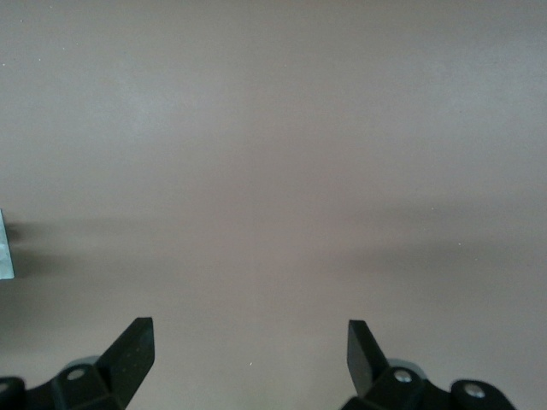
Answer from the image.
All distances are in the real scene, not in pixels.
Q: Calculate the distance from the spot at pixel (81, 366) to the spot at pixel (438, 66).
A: ~571 mm.
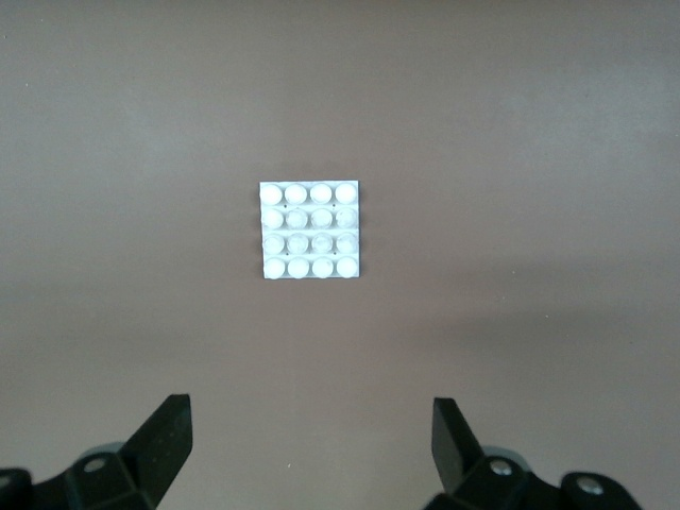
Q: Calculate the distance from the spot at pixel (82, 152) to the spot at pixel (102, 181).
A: ~44 mm.
